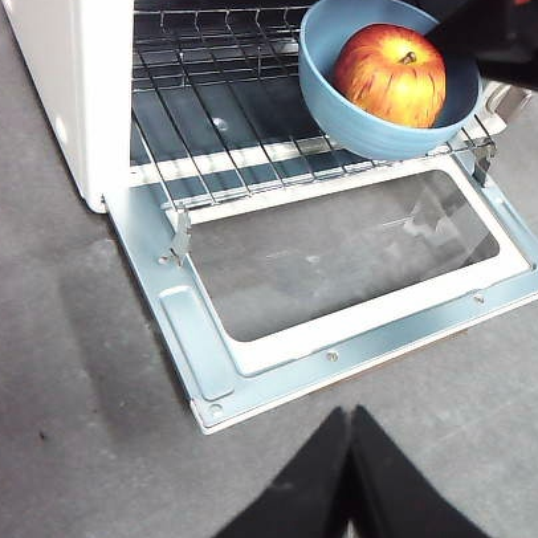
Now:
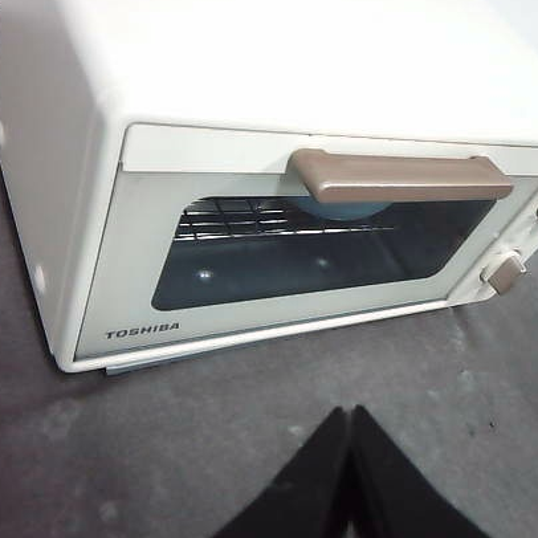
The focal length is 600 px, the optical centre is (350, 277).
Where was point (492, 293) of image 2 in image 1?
[502, 126]
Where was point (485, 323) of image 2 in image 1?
[497, 157]
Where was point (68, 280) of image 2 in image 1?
[81, 122]
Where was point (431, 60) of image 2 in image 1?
out of view
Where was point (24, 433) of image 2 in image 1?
[72, 268]
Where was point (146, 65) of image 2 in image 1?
out of view
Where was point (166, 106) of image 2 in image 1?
out of view
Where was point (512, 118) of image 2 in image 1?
out of view
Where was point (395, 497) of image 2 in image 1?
on the gripper
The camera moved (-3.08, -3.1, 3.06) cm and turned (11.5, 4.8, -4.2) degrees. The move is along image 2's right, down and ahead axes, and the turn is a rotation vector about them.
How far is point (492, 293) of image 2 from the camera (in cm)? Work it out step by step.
Same point in image 1: (502, 126)
Lens distortion: small
Corrected for the turn = (502, 126) rotated by (-11.5, -4.8, 4.2) degrees = (452, 260)
Disparity in x = 452 - 492 = -40 px
Pixels from centre = 452 - 350 = 102 px
Depth = (focal length * move right - pixels from centre * move ahead) / disparity = (600 * (-3.08) - 102 * 3.06) / (-40) = (-1848 - 312.12) / (-40) = -2160.12 / (-40) = 54.0 cm
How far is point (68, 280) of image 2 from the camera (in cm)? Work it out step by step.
Same point in image 1: (81, 122)
Lens distortion: small
Corrected for the turn = (81, 122) rotated by (-11.5, -4.8, 4.2) degrees = (37, 221)
Disparity in y = 221 - 280 = -59 px
Pixels from centre = 221 - 277 = -56 px
Depth = (focal length * move down - pixels from centre * move ahead) / disparity = (600 * (-3.1) - (-56) * 3.06) / (-59) = (-1860 - (-171.36)) / (-59) = -1688.64 / (-59) = 28.6 cm
